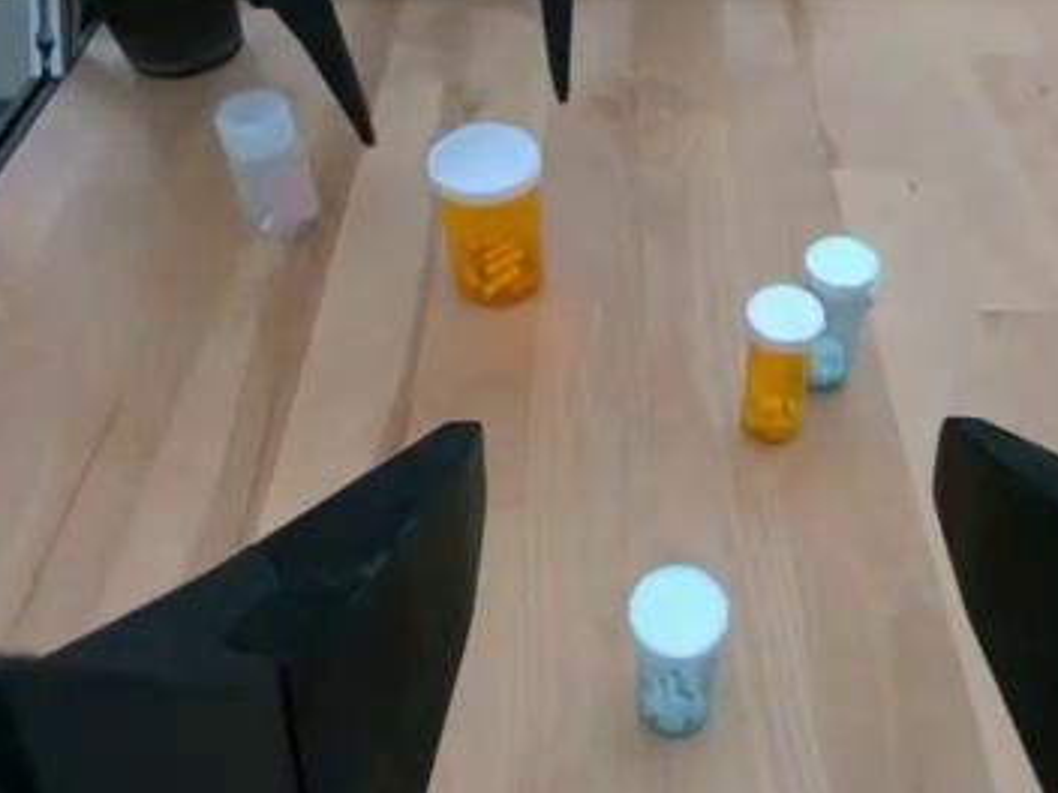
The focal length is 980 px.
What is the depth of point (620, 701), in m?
0.30
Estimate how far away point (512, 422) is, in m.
0.37
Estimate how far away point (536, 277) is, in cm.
41.7
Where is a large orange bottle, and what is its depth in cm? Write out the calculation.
Location: (485, 211)
Edge pixels: (485, 121), (485, 304)
Size in the image = 304 − 121 = 183 px
Physical size ≈ 7.6 cm
Depth = focal length × physical size / size in the image = 980 × 7.6 / 183 = 40.7 cm
